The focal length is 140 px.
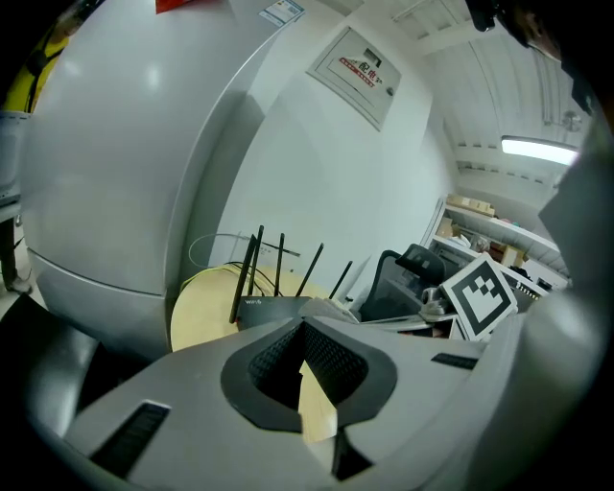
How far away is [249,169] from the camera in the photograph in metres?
0.516

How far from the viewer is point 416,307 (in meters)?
0.789

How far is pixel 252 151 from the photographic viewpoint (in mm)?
492

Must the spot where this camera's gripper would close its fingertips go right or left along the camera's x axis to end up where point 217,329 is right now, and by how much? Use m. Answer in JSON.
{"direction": "left", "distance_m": 0.197}

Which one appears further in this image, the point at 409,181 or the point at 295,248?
the point at 409,181

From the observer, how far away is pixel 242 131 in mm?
560

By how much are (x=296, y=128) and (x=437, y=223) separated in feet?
6.645

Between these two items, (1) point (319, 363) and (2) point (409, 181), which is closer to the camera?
(1) point (319, 363)

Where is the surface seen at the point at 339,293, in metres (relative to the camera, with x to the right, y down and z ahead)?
(0.238, 0.363, 0.987)

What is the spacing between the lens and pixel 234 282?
1.386ft

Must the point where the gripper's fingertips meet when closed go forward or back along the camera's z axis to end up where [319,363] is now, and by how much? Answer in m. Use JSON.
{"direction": "back", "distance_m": 0.031}

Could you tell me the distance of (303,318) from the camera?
0.321 feet

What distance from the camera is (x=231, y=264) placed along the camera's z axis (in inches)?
20.06

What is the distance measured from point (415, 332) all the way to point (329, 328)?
106mm

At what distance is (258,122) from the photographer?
21.17 inches

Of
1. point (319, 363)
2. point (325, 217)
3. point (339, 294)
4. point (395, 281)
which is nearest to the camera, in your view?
point (319, 363)

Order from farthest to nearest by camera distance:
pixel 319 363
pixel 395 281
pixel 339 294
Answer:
1. pixel 339 294
2. pixel 395 281
3. pixel 319 363

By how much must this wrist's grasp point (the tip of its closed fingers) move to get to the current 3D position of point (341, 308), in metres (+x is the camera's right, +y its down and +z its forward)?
(0.041, 0.037, 0.078)

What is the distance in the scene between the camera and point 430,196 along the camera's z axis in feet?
4.458

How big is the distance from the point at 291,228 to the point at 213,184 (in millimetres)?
442

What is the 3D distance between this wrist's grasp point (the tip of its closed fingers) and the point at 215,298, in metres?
0.339

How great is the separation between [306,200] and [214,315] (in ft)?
1.845

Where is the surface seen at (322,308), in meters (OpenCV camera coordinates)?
(0.023, 0.089, 0.186)

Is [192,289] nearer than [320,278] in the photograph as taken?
Yes

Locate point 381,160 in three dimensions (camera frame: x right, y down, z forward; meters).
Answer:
(0.438, -0.480, 0.717)

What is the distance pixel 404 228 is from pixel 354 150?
0.827 metres

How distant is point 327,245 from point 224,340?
2.430 ft
